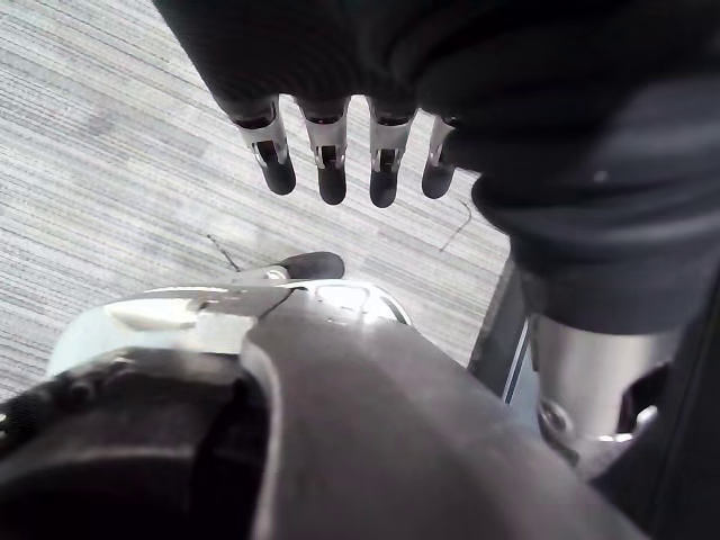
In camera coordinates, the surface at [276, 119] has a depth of 13.0 cm.
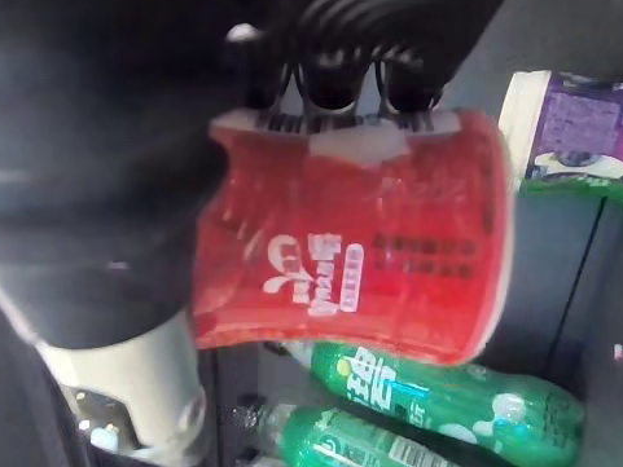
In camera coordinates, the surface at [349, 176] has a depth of 8.5 cm.
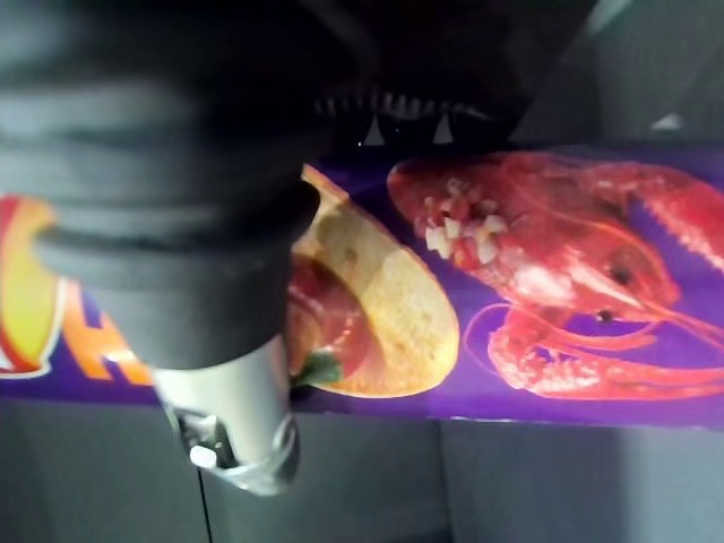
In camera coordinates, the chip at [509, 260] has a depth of 7.8 cm.
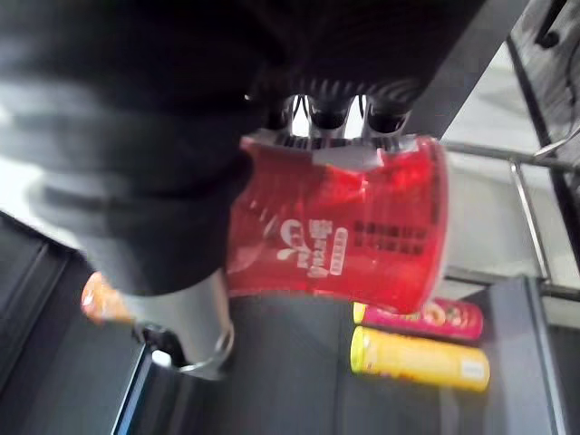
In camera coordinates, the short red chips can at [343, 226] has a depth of 8.8 cm.
